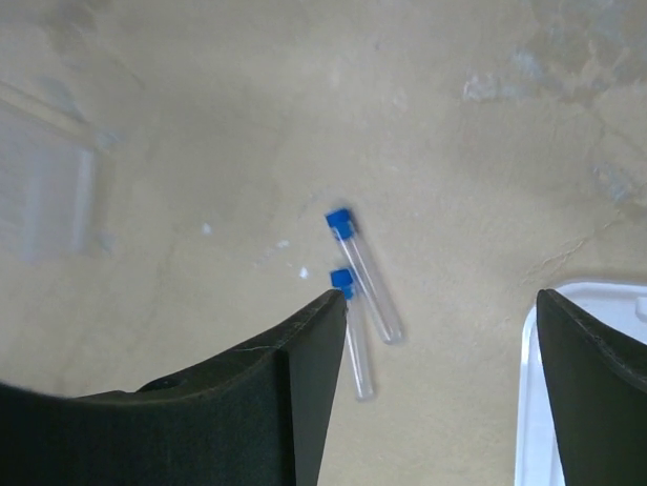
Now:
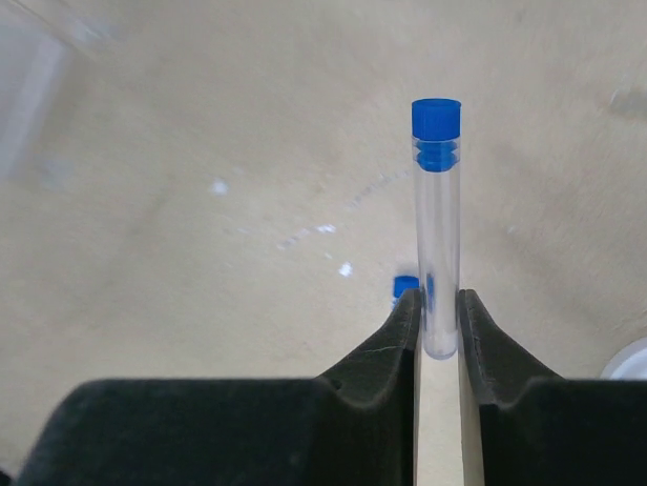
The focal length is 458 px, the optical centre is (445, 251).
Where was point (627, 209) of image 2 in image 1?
[503, 178]
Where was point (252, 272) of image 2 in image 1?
[241, 288]
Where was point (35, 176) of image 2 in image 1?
[95, 246]
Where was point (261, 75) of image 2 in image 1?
[214, 140]
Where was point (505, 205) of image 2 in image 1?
[406, 196]
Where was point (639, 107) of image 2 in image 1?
[488, 92]
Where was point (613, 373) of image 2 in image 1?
[526, 321]
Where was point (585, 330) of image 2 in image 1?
[499, 288]
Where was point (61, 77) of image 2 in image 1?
[97, 174]
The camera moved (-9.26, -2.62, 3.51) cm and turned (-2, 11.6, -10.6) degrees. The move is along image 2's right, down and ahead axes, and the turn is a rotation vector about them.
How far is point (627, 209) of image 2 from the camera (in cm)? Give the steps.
Match in image 1: (503, 178)
Lens distortion: small
Without the rotation = (503, 178) rotated by (2, -11.6, 10.6) degrees = (424, 166)
Shift in x = 424 − 627 = -203 px
Pixels from centre = 424 − 445 = -21 px
Depth = (focal length × move right − pixels from centre × move ahead) / shift = (458 × (-9.26) − (-21) × 3.51) / (-203) = (-4241.08 − (-73.71)) / (-203) = -4167.37 / (-203) = 20.5 cm
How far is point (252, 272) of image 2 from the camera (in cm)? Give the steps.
Match in image 1: (241, 288)
Lens distortion: small
Without the rotation = (241, 288) rotated by (2, -11.6, 10.6) degrees = (115, 223)
Shift in x = 115 − 252 = -137 px
Pixels from centre = 115 − 445 = -330 px
Depth = (focal length × move right − pixels from centre × move ahead) / shift = (458 × (-9.26) − (-330) × 3.51) / (-137) = (-4241.08 − (-1158.3)) / (-137) = -3082.78 / (-137) = 22.5 cm
